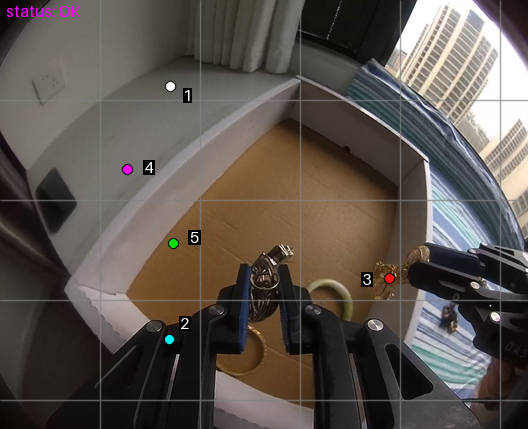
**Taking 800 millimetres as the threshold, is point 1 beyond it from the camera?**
nope

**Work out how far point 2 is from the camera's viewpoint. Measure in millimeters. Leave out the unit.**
63

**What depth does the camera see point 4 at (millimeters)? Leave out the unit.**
287

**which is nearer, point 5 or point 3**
point 3

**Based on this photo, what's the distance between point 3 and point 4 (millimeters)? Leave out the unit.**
388

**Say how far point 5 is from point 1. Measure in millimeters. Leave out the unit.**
441

